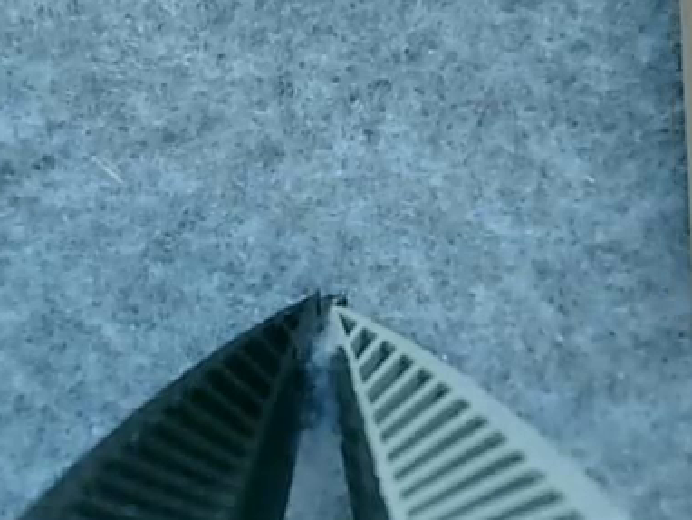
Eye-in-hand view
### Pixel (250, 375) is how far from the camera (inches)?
4.4 inches

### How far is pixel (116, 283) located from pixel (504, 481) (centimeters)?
7.4 centimeters

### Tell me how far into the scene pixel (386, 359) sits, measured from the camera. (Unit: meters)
0.113 meters

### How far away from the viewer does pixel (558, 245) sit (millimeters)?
128 millimeters

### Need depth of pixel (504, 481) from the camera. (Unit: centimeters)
8.9 centimeters

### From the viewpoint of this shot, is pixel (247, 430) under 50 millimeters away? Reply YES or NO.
NO

